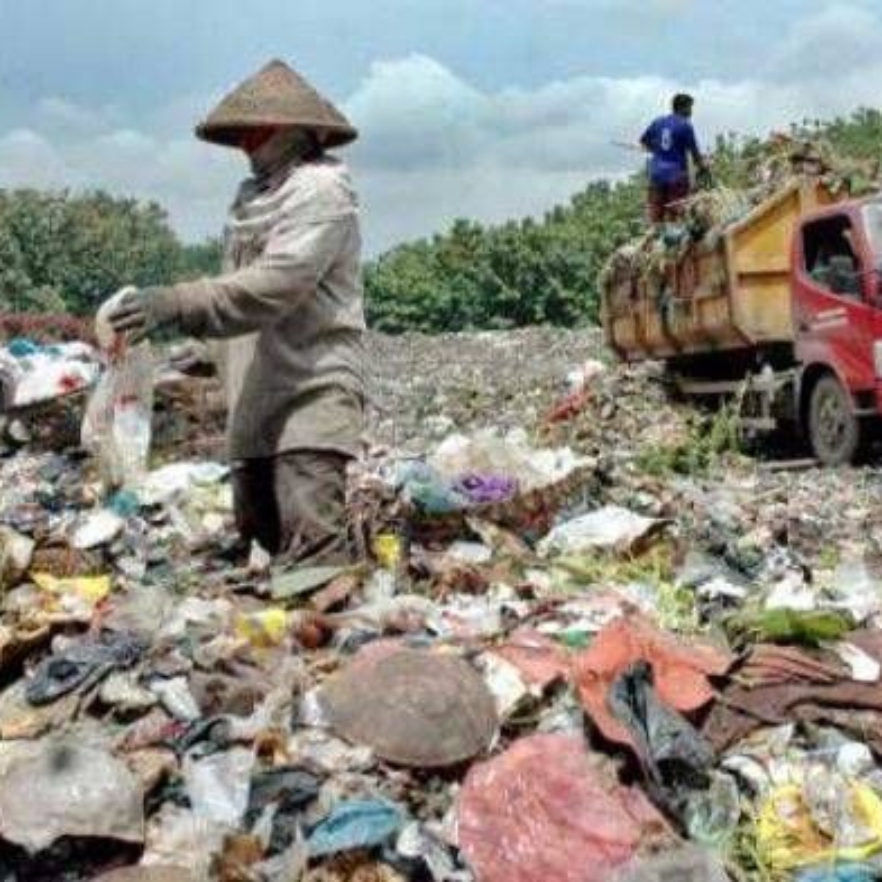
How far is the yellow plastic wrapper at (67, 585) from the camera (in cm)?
508.6
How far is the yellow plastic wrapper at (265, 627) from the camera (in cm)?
453.9
